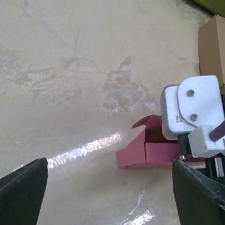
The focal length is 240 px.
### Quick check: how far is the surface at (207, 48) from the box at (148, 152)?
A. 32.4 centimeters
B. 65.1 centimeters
A

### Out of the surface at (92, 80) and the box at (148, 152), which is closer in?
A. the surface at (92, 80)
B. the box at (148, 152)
B

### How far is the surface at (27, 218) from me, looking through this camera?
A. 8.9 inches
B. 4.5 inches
B

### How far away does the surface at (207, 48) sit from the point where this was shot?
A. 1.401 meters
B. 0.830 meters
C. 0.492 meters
C

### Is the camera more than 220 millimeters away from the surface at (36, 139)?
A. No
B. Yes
B

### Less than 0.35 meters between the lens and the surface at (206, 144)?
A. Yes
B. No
A

